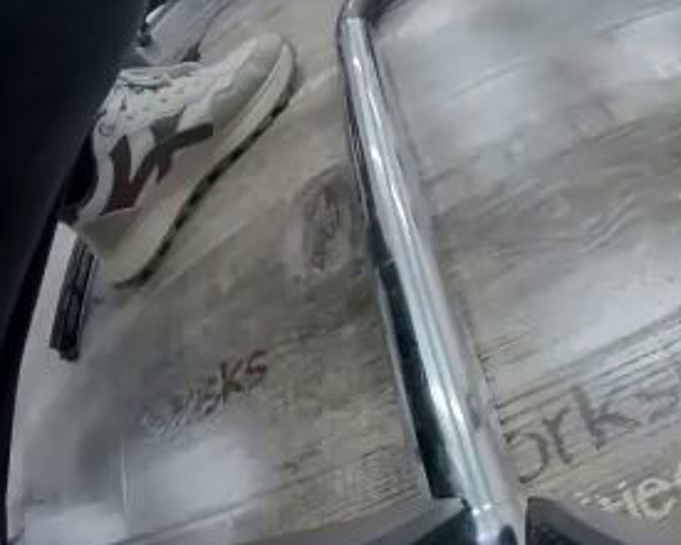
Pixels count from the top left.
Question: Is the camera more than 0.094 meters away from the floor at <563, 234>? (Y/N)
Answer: Y.

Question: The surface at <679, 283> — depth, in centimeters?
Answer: Approximately 9.8 centimeters.

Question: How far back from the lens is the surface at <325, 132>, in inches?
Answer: Approximately 11.7 inches.

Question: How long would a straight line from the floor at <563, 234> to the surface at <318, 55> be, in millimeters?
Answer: Approximately 344 millimeters.

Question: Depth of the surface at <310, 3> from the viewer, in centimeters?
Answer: Approximately 51.4 centimeters.

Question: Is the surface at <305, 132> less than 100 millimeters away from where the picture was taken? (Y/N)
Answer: N.

